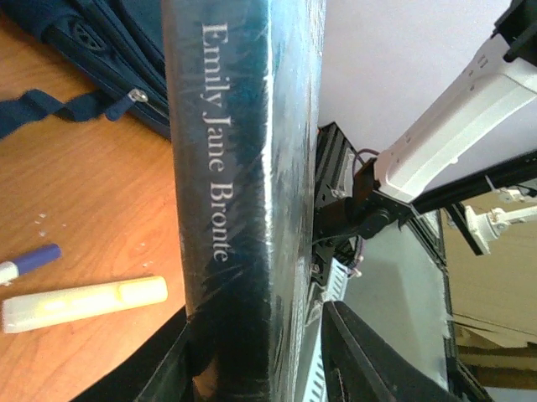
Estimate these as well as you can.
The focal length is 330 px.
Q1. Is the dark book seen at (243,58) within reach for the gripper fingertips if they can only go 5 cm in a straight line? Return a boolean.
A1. false

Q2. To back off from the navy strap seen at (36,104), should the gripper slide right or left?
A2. right

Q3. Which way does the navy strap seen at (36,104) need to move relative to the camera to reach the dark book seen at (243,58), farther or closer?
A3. closer

